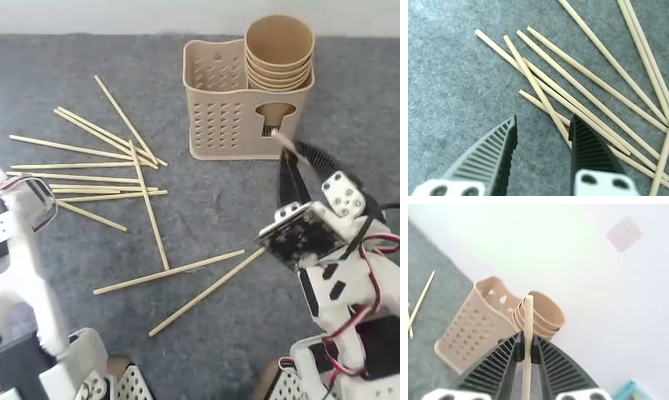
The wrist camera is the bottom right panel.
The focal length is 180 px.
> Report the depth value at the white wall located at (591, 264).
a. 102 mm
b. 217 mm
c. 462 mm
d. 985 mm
c. 462 mm
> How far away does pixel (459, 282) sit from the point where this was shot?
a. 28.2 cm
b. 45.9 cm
b. 45.9 cm
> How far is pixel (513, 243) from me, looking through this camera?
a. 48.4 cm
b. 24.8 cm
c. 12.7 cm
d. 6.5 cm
a. 48.4 cm
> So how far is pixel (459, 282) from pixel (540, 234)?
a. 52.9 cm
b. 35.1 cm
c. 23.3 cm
c. 23.3 cm
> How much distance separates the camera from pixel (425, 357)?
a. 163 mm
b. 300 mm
b. 300 mm
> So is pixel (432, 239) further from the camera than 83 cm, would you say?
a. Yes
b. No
b. No
